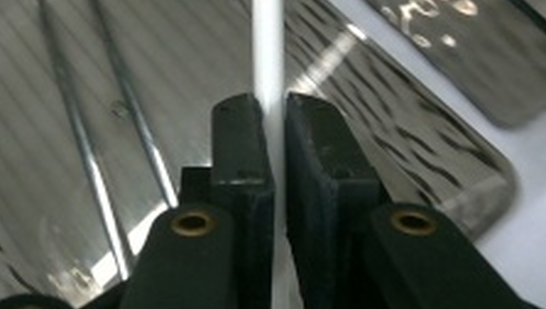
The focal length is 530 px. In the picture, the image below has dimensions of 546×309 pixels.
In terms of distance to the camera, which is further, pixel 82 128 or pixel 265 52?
pixel 82 128

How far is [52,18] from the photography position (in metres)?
0.253

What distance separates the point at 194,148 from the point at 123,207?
0.040 metres

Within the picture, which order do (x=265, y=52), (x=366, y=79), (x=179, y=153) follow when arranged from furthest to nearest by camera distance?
(x=179, y=153) > (x=366, y=79) > (x=265, y=52)

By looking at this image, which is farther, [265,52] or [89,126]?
[89,126]

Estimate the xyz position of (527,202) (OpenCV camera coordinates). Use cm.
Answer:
(10.2, 1.9, 22.7)

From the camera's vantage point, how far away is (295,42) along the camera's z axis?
0.217m

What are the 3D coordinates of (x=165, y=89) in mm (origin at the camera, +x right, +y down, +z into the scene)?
(-50, -30, 242)

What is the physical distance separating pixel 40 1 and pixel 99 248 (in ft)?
0.423

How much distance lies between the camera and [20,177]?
0.237 metres

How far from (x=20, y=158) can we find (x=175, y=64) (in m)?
0.084

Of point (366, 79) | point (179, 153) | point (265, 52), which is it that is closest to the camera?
point (265, 52)

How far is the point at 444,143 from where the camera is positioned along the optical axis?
17.2cm

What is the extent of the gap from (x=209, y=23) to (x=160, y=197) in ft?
0.279

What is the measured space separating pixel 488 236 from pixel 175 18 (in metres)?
0.168

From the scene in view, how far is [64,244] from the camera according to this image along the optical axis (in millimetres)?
230

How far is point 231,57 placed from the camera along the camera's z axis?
0.244 metres

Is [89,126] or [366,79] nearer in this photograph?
[366,79]

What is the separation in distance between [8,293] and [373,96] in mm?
154

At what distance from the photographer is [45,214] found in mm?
233

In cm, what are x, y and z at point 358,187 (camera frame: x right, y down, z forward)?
(1.1, 0.4, 7.2)

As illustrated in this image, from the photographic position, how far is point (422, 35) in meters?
0.227

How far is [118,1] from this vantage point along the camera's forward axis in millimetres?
253
